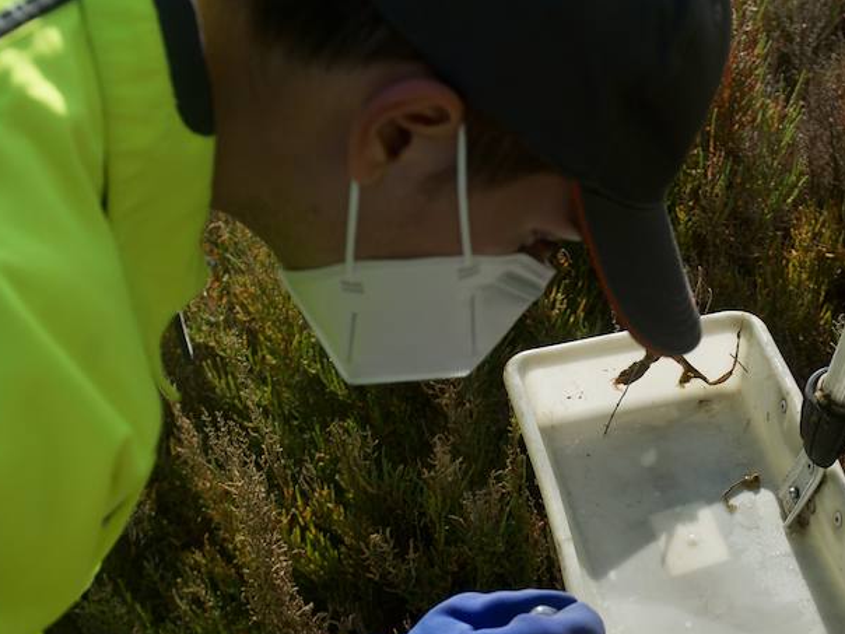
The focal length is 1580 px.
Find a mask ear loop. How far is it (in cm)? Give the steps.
Position in the image: (463, 195)
Opposite edges: (460, 126), (466, 273)
Apparent size = √((466 - 460)² + (273 - 126)²) = 147 px
Physical size ≈ 7.8 cm
Depth = focal length · physical size / apparent size = 1580 · 7.8 / 147 = 83.8 cm
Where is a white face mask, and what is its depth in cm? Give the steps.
Position in the image: (414, 303)
Opposite edges: (311, 323), (556, 273)
Apparent size = √((556 - 311)² + (323 - 273)²) = 250 px
Physical size ≈ 14.4 cm
Depth = focal length · physical size / apparent size = 1580 · 14.4 / 250 = 91.0 cm
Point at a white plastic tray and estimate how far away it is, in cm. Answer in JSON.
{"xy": [684, 535], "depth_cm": 131.0}
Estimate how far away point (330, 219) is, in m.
0.843
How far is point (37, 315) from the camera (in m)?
0.674
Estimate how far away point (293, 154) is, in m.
0.808
